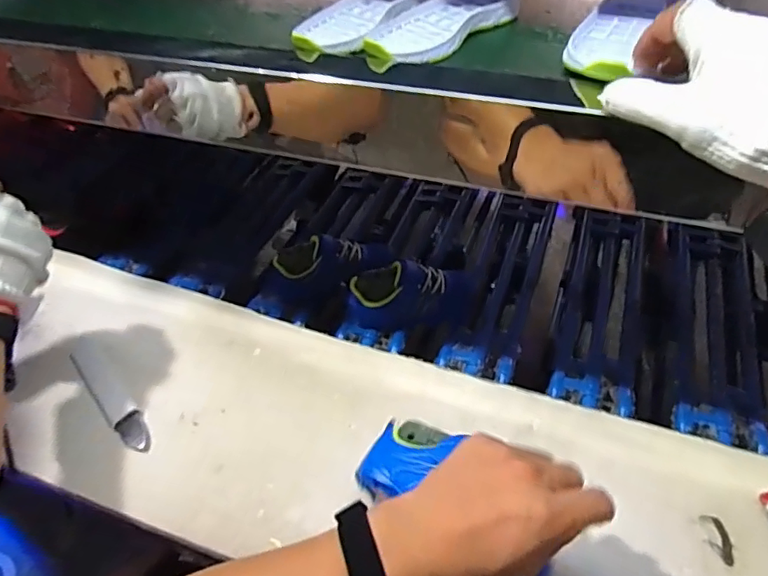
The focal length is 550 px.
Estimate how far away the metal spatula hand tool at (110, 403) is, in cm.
57.2
